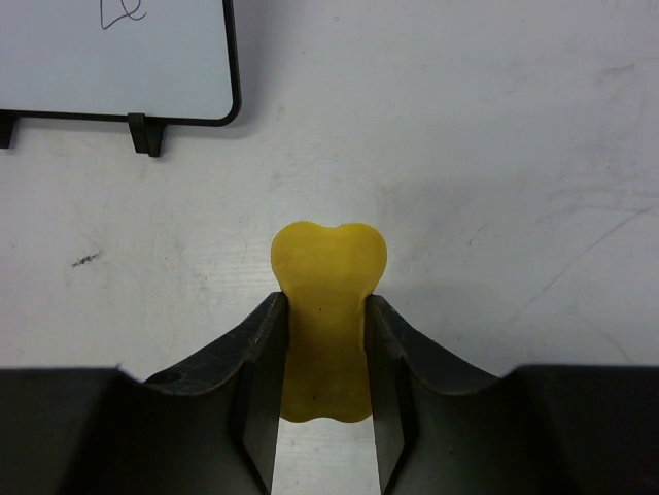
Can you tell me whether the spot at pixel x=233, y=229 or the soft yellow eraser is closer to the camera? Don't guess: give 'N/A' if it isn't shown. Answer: soft yellow eraser
